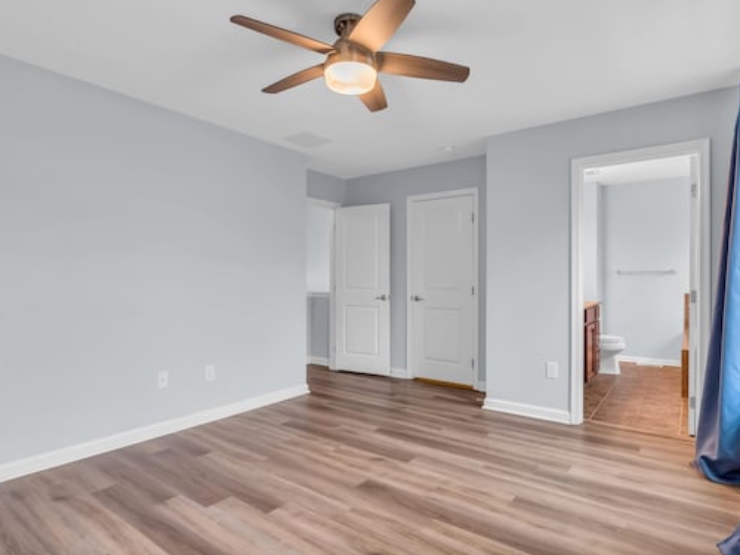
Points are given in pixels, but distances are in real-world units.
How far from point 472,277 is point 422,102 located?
2100mm

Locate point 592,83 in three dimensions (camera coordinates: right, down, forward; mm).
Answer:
(1475, -1281, 2879)

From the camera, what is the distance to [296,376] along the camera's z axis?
4487mm

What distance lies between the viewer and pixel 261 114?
11.6 feet

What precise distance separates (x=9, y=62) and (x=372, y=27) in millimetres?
2293

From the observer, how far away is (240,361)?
3.95m

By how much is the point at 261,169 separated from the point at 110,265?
1.61m

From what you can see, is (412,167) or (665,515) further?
(412,167)

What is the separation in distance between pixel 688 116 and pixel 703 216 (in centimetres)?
73

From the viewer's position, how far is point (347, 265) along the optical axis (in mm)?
5606

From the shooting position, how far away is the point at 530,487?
246cm

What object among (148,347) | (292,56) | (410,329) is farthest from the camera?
(410,329)

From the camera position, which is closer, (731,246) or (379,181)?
(731,246)

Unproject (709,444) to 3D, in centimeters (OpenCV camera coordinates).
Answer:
(206, 101, 261)

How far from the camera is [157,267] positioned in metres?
3.38

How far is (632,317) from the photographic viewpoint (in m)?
6.08

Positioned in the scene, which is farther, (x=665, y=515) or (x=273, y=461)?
(x=273, y=461)

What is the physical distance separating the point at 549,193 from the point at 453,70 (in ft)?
5.95

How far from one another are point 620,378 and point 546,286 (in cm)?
232

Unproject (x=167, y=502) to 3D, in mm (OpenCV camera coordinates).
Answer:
(-1065, 1190, 2369)

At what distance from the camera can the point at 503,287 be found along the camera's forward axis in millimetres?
3863

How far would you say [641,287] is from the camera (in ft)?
19.8

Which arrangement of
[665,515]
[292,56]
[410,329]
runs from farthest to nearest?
[410,329], [292,56], [665,515]
